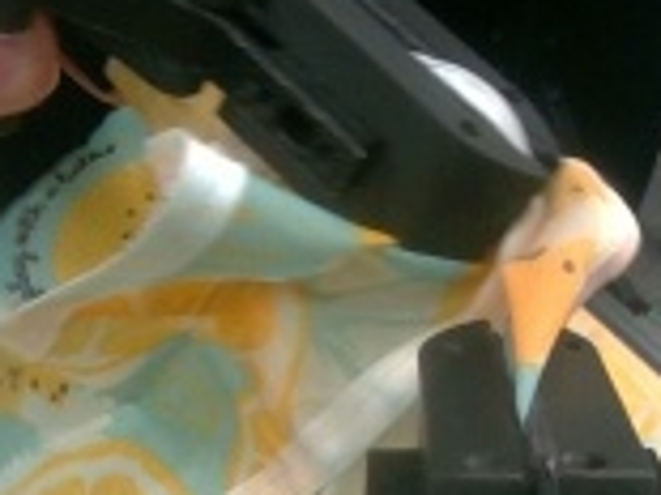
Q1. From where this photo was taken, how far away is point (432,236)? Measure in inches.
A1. 4.6 in or so.

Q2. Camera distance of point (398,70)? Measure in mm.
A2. Depth: 114 mm.

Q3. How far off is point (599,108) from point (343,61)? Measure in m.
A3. I get 1.511 m.

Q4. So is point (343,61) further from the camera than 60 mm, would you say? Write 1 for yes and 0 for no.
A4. 1

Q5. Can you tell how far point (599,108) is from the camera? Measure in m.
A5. Somewhere near 1.543 m.

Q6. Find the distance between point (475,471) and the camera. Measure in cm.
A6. I'd estimate 7.5 cm.

